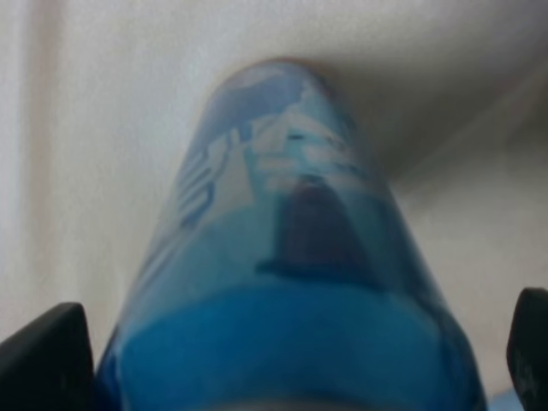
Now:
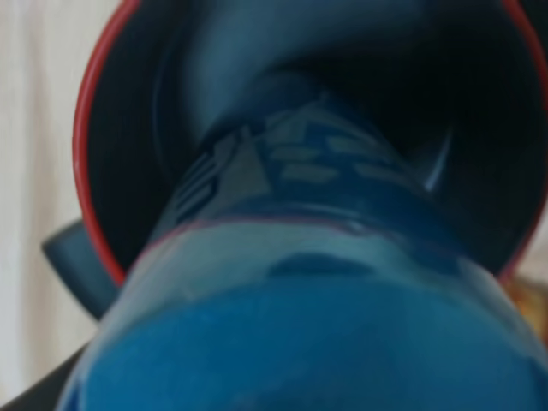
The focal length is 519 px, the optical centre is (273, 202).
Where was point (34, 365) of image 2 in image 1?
[24, 78]
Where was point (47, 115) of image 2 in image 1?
out of view
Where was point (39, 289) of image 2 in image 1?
out of view
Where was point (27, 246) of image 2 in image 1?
out of view
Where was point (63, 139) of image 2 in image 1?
out of view
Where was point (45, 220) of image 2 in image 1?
out of view
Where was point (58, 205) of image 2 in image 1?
out of view
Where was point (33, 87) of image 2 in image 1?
out of view
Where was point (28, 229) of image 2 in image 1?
out of view
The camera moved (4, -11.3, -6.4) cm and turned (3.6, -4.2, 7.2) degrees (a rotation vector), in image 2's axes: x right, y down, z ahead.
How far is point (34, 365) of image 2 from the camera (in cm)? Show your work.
Match in image 1: (24, 78)
Lens distortion: small
Without the rotation = (24, 78) rotated by (-3.6, 4.2, -7.2) degrees = (61, 144)
Shift in y = 144 - 365 = -221 px
Pixels from centre = 144 - 202 = -58 px
Depth = (focal length * move down - pixels from centre * move ahead) / shift = (519 * (-11.3) - (-58) * (-6.4)) / (-221) = (-5864.7 - 371.2) / (-221) = -6235.9 / (-221) = 28.2 cm
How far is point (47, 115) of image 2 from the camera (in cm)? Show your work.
Match in image 1: out of view, so can't triangulate
Depth: about 23.6 cm
